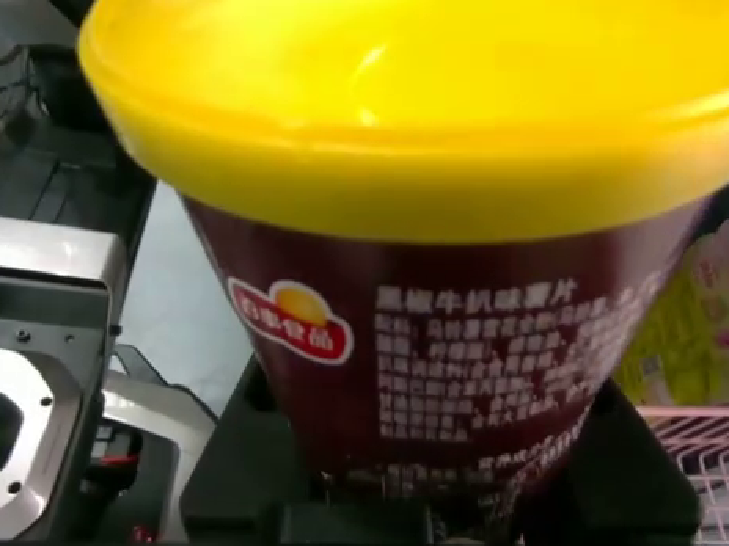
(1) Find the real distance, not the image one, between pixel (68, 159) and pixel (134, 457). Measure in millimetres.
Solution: about 437 millimetres
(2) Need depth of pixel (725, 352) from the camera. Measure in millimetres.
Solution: about 422 millimetres
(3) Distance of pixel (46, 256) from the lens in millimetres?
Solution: about 423 millimetres
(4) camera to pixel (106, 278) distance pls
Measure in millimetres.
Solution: about 433 millimetres
